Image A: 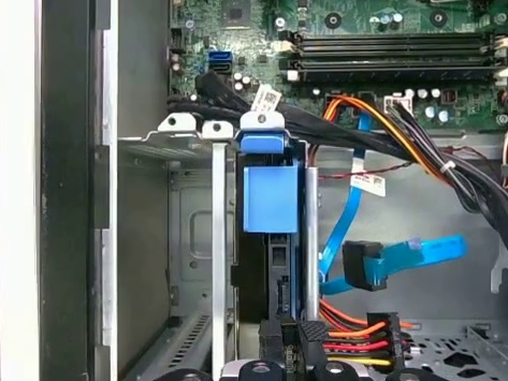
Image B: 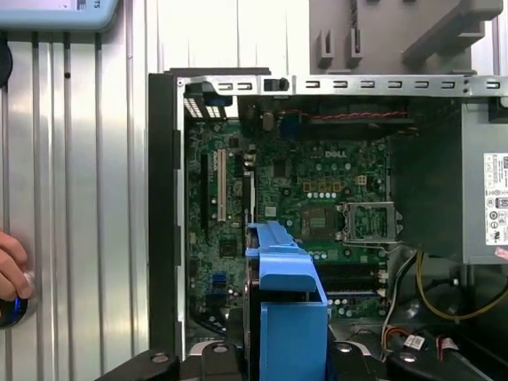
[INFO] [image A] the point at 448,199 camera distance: 31.6 centimetres
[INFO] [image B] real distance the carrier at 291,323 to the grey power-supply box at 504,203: 27.3 centimetres
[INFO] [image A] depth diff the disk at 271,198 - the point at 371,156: -9.6 centimetres
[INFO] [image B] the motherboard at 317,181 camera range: 43.3 centimetres
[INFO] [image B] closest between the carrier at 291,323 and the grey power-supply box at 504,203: the carrier
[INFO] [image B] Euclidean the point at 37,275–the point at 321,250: 36.1 centimetres
